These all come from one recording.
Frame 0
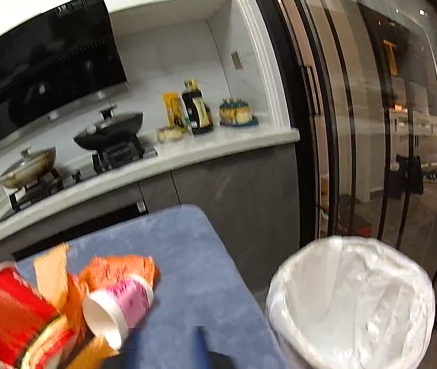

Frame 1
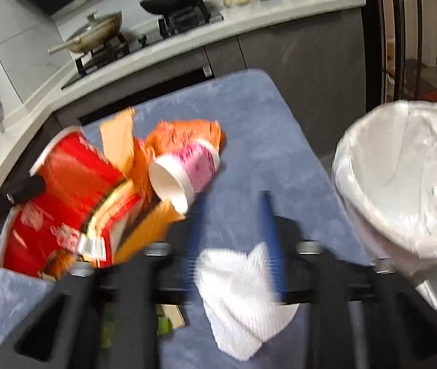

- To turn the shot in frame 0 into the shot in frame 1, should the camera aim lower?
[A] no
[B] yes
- [B] yes
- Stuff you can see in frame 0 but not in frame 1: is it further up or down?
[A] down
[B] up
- [B] up
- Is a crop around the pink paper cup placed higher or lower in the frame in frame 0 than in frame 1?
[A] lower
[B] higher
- [A] lower
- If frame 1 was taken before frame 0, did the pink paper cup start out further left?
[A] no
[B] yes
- [A] no
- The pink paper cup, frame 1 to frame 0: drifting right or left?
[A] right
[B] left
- [B] left
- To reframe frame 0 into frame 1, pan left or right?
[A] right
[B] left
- [B] left
